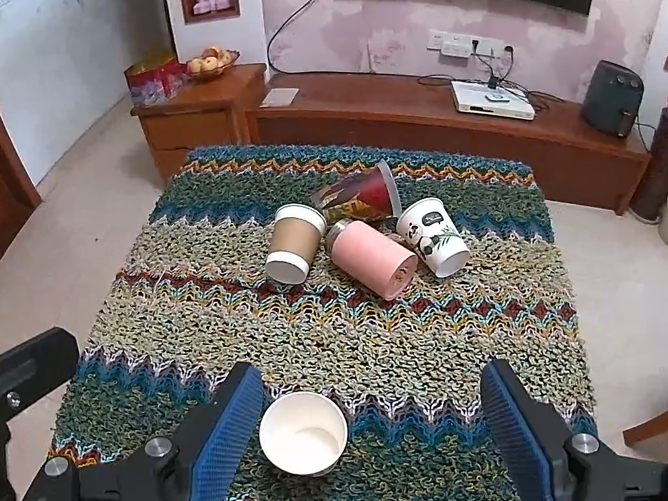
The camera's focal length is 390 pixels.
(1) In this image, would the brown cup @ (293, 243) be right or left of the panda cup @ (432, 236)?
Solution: Left.
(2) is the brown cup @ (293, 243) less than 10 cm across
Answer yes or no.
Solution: Yes.
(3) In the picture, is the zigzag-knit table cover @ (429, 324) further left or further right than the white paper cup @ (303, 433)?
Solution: Right.
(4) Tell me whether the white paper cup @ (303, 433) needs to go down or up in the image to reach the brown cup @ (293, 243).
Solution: Up.
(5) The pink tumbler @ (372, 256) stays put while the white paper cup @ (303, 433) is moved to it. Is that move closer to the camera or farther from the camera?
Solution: Farther.
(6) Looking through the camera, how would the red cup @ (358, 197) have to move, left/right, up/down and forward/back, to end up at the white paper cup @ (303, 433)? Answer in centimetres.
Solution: Left by 3.9 cm, down by 23.1 cm, back by 21.0 cm.
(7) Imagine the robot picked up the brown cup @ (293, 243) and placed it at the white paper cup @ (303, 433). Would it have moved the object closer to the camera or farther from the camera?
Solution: Closer.
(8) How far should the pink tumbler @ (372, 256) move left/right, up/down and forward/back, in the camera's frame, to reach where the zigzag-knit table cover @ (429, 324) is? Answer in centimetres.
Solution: Right by 6.9 cm, down by 8.1 cm, forward by 0.8 cm.
